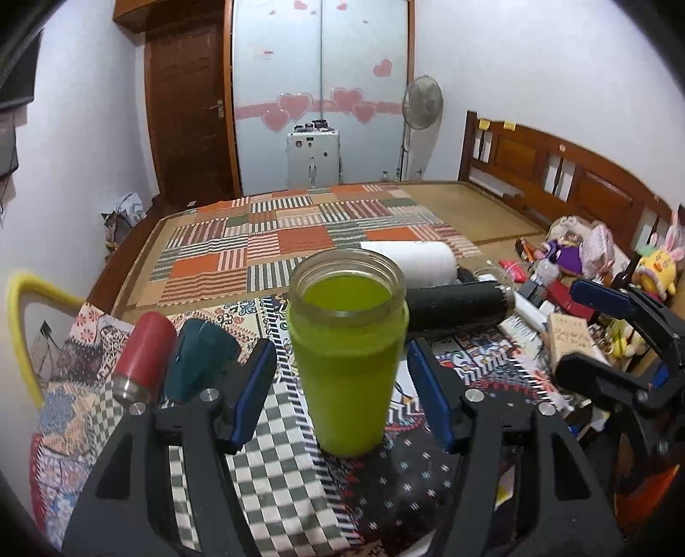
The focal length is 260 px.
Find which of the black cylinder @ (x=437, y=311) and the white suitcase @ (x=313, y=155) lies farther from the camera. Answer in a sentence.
I'd go with the white suitcase.
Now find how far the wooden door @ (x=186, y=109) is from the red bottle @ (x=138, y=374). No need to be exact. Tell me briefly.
271 cm or so.
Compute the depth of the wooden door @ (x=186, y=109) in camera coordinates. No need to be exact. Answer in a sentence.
I'd estimate 184 cm.
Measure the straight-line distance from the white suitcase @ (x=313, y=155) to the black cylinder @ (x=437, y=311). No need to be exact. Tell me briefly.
Close to 166 cm.
